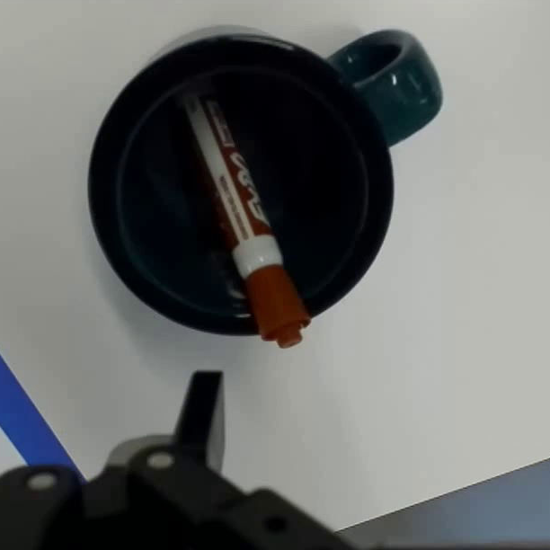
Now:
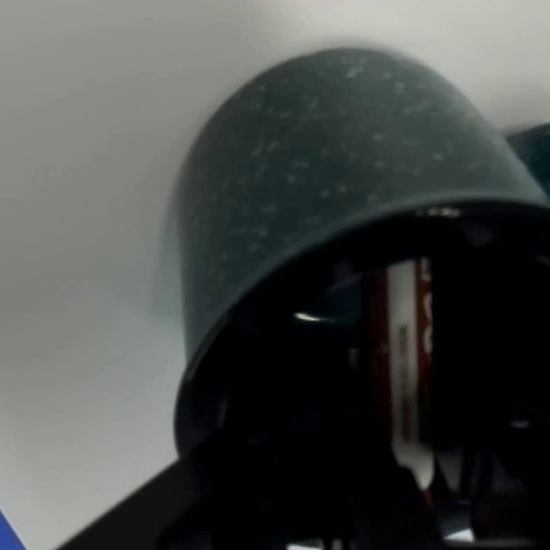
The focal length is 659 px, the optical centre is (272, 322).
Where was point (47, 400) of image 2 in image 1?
[79, 340]
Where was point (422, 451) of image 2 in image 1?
[270, 241]
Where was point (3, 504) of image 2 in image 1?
[68, 444]
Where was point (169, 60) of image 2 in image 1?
[94, 67]
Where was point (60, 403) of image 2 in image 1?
[89, 342]
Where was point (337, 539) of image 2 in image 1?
on the gripper
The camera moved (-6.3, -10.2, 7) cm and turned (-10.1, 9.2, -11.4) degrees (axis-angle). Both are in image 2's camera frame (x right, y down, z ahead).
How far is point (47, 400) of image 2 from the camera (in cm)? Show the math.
In image 1: (79, 340)
Lens distortion: small
Corrected for the turn = (79, 340) rotated by (10.1, -9.2, 11.4) degrees = (-34, 168)
Disparity in y = 168 - 400 = -232 px
Pixels from centre = 168 - 322 = -154 px
Depth = (focal length * move down - pixels from centre * move ahead) / disparity = (659 * (-10.2) - (-154) * 7) / (-232) = (-6721.8 - (-1078)) / (-232) = -5643.8 / (-232) = 24.3 cm
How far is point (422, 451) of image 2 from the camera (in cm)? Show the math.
In image 1: (270, 241)
Lens distortion: small
Corrected for the turn = (270, 241) rotated by (10.1, -9.2, 11.4) degrees = (190, 108)
Disparity in y = 108 - 451 = -343 px
Pixels from centre = 108 - 322 = -214 px
Depth = (focal length * move down - pixels from centre * move ahead) / disparity = (659 * (-10.2) - (-214) * 7) / (-343) = (-6721.8 - (-1498)) / (-343) = -5223.8 / (-343) = 15.2 cm
